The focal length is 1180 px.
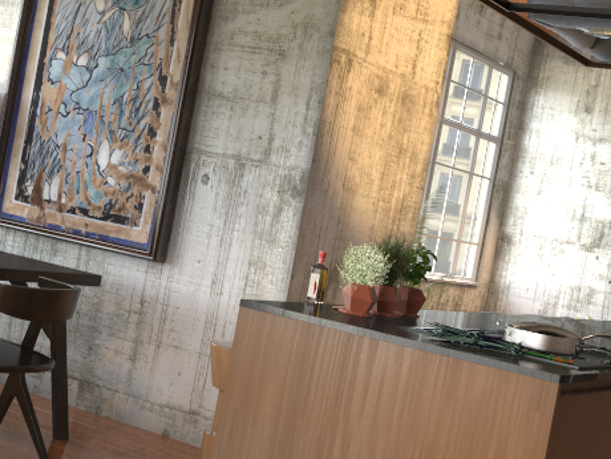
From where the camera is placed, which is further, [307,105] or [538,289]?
[538,289]

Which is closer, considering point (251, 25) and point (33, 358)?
point (33, 358)

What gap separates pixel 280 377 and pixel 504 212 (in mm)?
14884

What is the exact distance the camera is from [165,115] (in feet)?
26.0

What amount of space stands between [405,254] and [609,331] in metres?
2.16

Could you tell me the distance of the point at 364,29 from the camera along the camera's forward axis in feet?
24.8

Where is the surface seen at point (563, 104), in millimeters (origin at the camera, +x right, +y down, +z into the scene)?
(4054, -1962, 18250)

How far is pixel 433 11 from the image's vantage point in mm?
8271

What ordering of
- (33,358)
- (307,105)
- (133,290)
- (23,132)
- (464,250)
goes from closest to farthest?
(33,358), (307,105), (133,290), (23,132), (464,250)

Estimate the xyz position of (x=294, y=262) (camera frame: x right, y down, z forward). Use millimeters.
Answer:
(-67, 207, 7337)

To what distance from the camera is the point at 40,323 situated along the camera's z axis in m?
6.61

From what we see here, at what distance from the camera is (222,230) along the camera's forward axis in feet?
25.1

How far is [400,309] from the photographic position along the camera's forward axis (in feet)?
16.1

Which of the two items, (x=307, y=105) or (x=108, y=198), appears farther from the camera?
(x=108, y=198)

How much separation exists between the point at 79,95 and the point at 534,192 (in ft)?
37.1

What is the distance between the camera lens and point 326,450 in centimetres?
402

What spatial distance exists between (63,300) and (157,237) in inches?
65.3

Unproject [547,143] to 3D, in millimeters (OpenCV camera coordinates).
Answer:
(3819, -1362, 18338)

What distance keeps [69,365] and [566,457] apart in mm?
5138

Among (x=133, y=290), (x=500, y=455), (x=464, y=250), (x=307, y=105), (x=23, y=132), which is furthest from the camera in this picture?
(x=464, y=250)

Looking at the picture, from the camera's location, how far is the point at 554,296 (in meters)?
18.1

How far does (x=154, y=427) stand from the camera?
7.81 meters

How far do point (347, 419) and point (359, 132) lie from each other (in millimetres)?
3946
